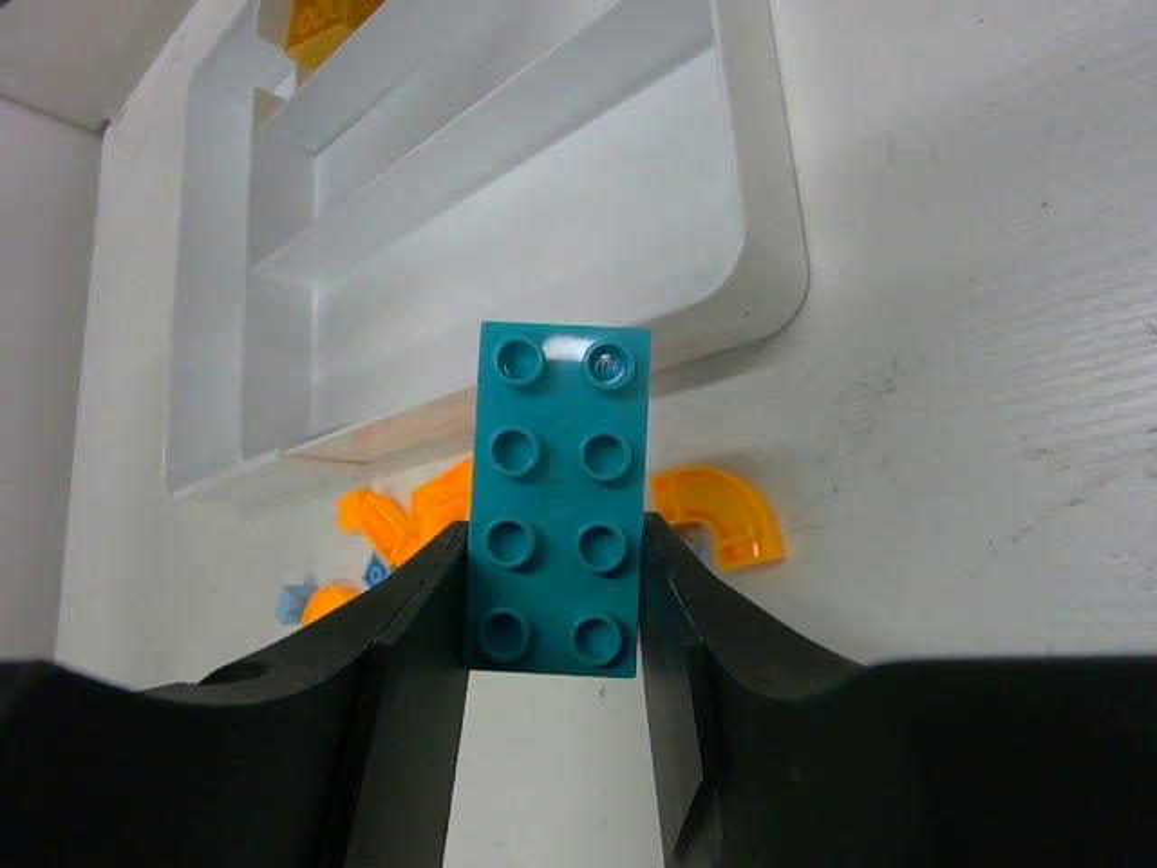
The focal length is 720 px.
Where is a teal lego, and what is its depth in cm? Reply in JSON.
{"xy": [564, 389], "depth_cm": 12.8}
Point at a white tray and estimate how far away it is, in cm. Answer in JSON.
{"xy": [536, 161], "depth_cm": 26.9}
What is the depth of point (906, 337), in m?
0.17
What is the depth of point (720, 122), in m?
0.21
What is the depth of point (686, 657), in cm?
7.6
